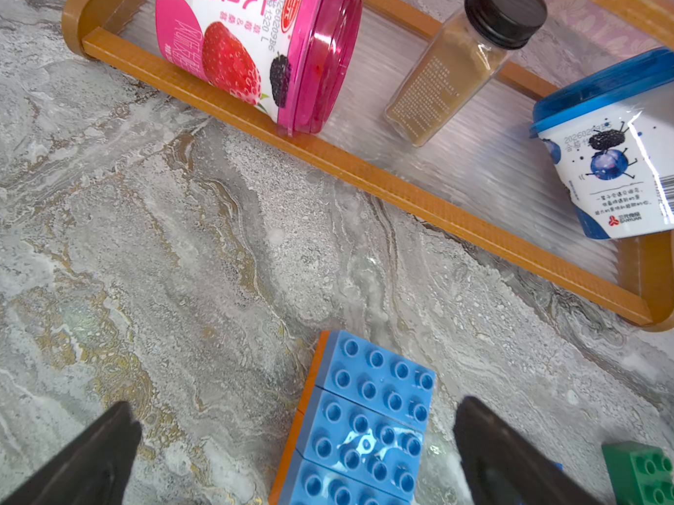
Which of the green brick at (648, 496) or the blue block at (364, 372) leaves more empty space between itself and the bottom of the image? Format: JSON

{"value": "the blue block"}

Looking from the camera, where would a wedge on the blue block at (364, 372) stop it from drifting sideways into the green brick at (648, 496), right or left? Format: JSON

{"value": "right"}

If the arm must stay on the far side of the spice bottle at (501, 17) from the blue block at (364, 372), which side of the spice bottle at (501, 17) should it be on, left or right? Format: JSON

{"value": "right"}

